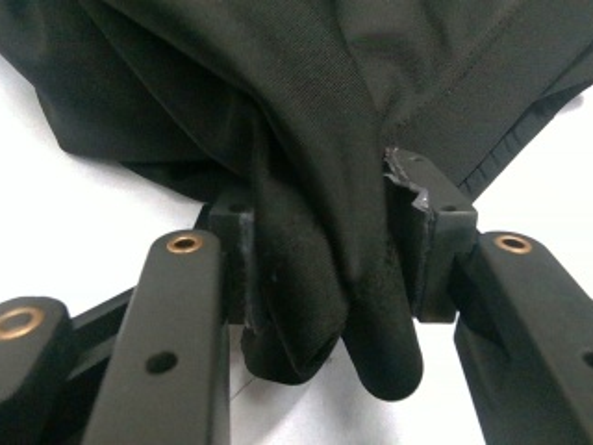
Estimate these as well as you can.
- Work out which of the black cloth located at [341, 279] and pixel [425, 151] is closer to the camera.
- The black cloth located at [341, 279], by the look of it.
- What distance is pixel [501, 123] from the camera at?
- Estimated at 4.2 in.
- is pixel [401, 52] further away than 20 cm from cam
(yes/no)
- No.
